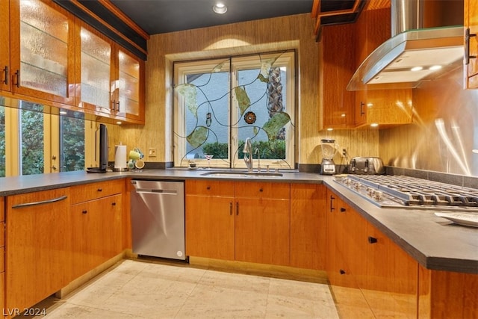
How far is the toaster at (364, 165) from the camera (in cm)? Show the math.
Edges: (348, 166), (384, 166)
True size ≈ 33.5 cm
Size in pixels = 384 - 348 = 36 px
Focal length ≈ 240 px
Depth = focal length × true size / size in pixels = 240 × 33.5 / 36 = 223.3 cm
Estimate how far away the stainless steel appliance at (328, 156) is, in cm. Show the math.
Edges: (328, 138), (328, 174)
True size ≈ 36.9 cm
Size in pixels = 174 - 138 = 36 px
Depth = focal length × true size / size in pixels = 240 × 36.9 / 36 = 246.0 cm
